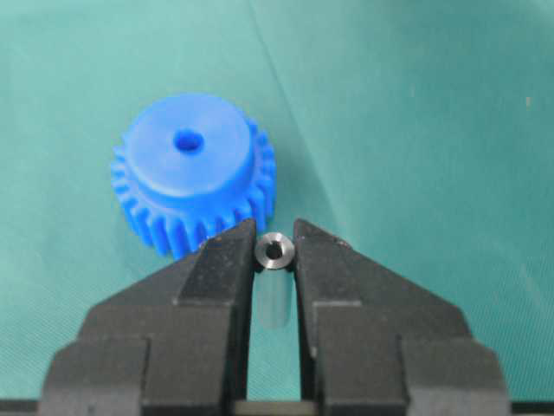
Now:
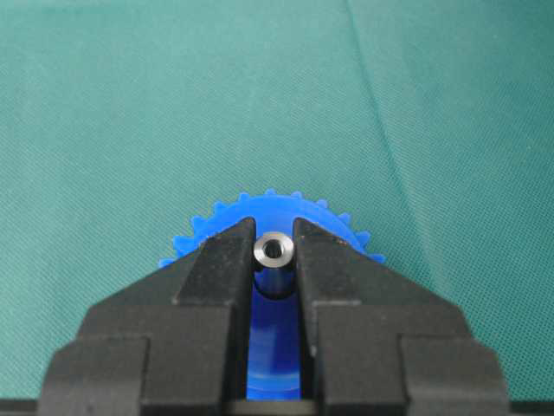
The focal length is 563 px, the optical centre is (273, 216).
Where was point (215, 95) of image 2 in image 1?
[152, 61]
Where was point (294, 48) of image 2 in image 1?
[208, 26]
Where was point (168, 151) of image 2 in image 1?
[120, 99]
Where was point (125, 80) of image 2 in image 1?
[86, 58]
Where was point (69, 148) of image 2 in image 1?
[49, 105]
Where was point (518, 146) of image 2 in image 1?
[372, 72]
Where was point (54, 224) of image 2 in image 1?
[42, 152]
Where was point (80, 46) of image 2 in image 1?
[50, 39]
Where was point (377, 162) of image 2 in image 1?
[271, 92]
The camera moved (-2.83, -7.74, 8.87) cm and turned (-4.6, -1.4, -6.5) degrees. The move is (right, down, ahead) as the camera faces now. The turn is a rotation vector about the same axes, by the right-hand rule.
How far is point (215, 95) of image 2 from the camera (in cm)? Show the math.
Match in image 1: (152, 61)
Lens distortion: small
With the camera's turn undone = (152, 61) rotated by (4.6, 1.4, 6.5) degrees = (185, 0)
Disparity in y = 0 - 95 = -95 px
Pixels from centre = 0 - 216 = -216 px
Depth = (focal length * move down - pixels from centre * move ahead) / disparity = (563 * (-7.74) - (-216) * 8.87) / (-95) = (-4357.62 - (-1915.92)) / (-95) = -2441.7 / (-95) = 25.7 cm
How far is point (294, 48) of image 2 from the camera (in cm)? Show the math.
Match in image 1: (208, 26)
Lens distortion: small
With the camera's turn undone = (208, 26) rotated by (4.6, 1.4, 6.5) degrees = (245, -31)
Disparity in y = -31 - 48 = -79 px
Pixels from centre = -31 - 216 = -247 px
Depth = (focal length * move down - pixels from centre * move ahead) / disparity = (563 * (-7.74) - (-247) * 8.87) / (-79) = (-4357.62 - (-2190.89)) / (-79) = -2166.73 / (-79) = 27.4 cm
